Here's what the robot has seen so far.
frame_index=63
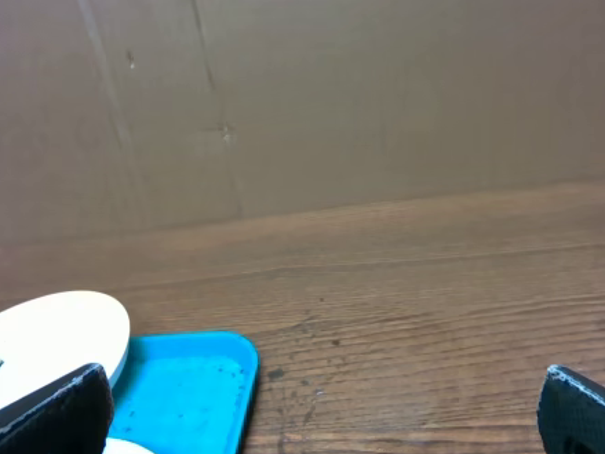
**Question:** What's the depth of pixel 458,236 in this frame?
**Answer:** 50.6 centimetres

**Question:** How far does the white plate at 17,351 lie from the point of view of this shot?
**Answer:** 41.5 centimetres

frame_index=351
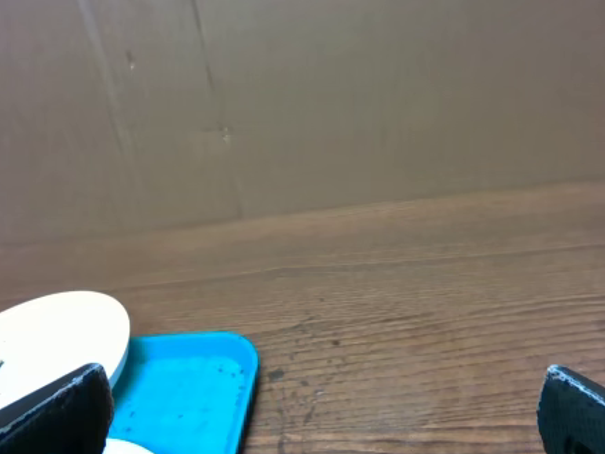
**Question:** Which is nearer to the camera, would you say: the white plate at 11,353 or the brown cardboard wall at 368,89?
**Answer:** the white plate

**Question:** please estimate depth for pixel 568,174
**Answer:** 58.2 centimetres

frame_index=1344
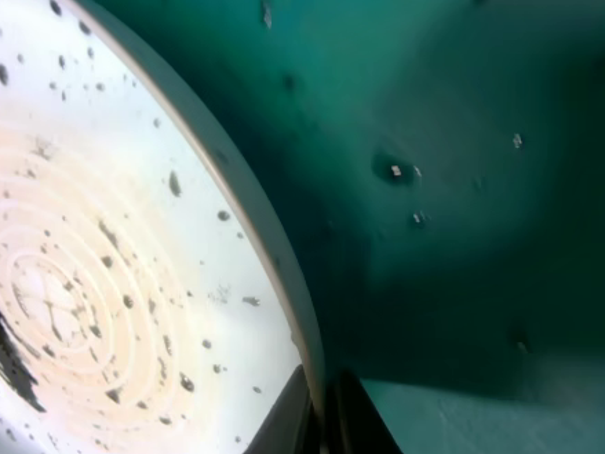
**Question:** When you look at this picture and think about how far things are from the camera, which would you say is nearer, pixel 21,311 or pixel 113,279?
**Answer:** pixel 113,279

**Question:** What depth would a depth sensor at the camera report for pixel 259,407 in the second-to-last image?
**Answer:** 33.2 centimetres

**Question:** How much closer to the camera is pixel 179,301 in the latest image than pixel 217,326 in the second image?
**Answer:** 31.6 centimetres

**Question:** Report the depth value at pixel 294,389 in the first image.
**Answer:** 34.1 centimetres

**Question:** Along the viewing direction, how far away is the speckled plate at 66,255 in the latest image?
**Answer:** 13.0 centimetres

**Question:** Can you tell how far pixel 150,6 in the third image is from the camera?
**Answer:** 9.8 centimetres

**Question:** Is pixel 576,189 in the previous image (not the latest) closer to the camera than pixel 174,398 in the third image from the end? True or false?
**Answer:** false

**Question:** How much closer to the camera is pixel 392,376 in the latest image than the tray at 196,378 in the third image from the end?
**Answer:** 26.9 centimetres

